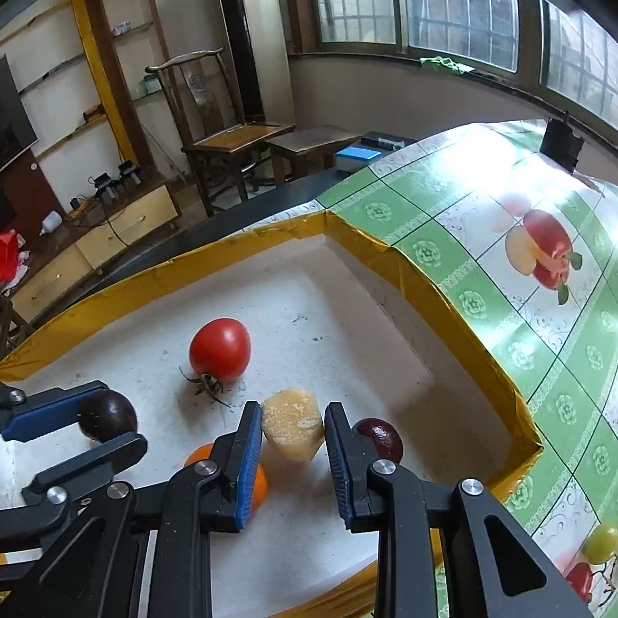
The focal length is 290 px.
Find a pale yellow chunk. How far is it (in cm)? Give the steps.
Pixel: (292, 421)
Opposite edges: (264, 435), (321, 416)
Span in the image = √((321 - 264)² + (435 - 416)²) = 60 px
Real span ≈ 2.4 cm
Distance from the camera = focal length · real span / span in the image = 290 · 2.4 / 60 = 11.6 cm
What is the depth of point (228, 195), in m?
1.61
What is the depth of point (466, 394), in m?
0.12
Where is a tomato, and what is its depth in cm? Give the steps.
Pixel: (220, 348)
Opposite edges: (211, 375), (232, 318)
Span in the image = √((232 - 211)² + (375 - 318)²) = 61 px
Real span ≈ 3.0 cm
Distance from the camera = focal length · real span / span in the image = 290 · 3.0 / 61 = 14.3 cm
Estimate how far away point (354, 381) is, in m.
0.15
